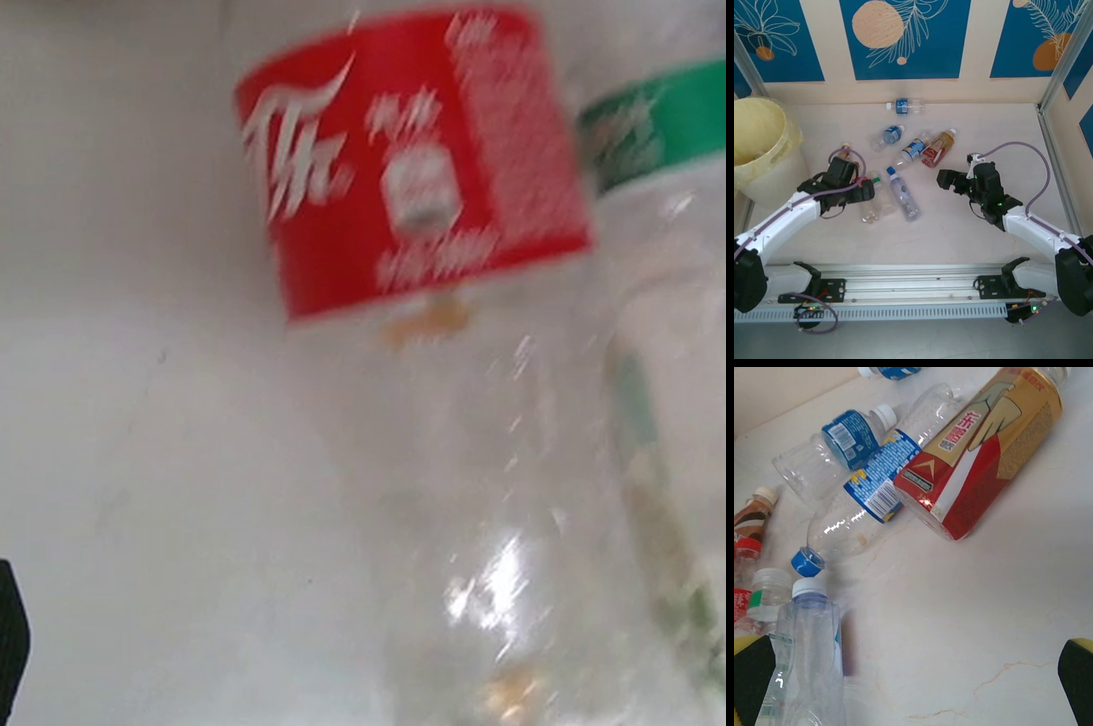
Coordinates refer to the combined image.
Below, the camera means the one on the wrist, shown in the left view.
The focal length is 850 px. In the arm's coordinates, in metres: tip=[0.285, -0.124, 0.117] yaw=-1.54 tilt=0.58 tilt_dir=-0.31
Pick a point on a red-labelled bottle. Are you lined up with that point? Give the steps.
Red-labelled bottle: at (406, 160)
Spot straight below the gripper: (344, 480)
Gap right in the image ~ 0.004 m
Gap up in the image ~ 0.059 m
Image right, in the arm's axes = (cos(yaw), sin(yaw)) = (cos(-1.54), sin(-1.54)) = (0.031, -1.000)
Image up, in the arm's axes = (-sin(yaw), cos(yaw)) = (1.000, 0.031)
Move = gap right * image right + gap up * image up = 0.004 * (0.031, -1.000) + 0.059 * (1.000, 0.031) = (0.059, -0.002) m
Goal = tip + move = (0.285, -0.124) + (0.059, -0.002) = (0.344, -0.126) m
Length of the move = sqrt(0.059**2 + (-0.002)**2) = 0.059 m
Lined up (within 0.02 m)? 0.059 >= 0.02, so no
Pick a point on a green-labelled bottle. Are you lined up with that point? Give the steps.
Green-labelled bottle: at (672, 114)
Spot straight below the gripper: (344, 480)
Gap right in the image ~ 0.059 m
Gap up in the image ~ 0.074 m
Image right, in the arm's axes = (cos(yaw), sin(yaw)) = (cos(-1.54), sin(-1.54)) = (0.031, -1.000)
Image up, in the arm's axes = (-sin(yaw), cos(yaw)) = (1.000, 0.031)
Move = gap right * image right + gap up * image up = 0.059 * (0.031, -1.000) + 0.074 * (1.000, 0.031) = (0.076, -0.057) m
Goal = tip + move = (0.285, -0.124) + (0.076, -0.057) = (0.361, -0.181) m
Length of the move = sqrt(0.076**2 + (-0.057)**2) = 0.095 m
Lined up (within 0.02 m)? 0.095 >= 0.02, so no
